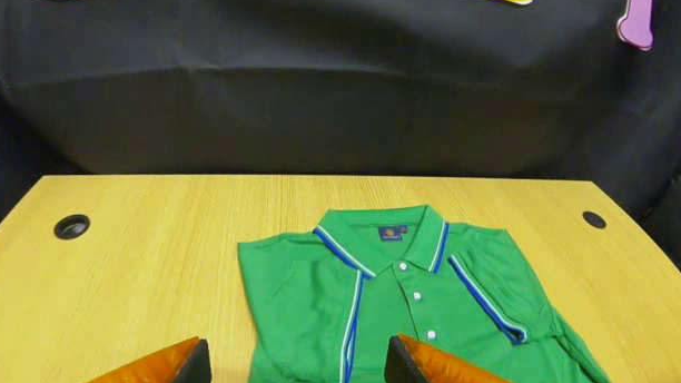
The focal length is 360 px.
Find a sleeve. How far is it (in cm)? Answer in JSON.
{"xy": [304, 291], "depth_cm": 34.2}
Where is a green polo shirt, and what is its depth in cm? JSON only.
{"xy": [393, 272], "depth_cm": 36.8}
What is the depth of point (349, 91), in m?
0.471
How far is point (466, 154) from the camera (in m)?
0.546
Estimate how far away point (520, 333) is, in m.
0.282
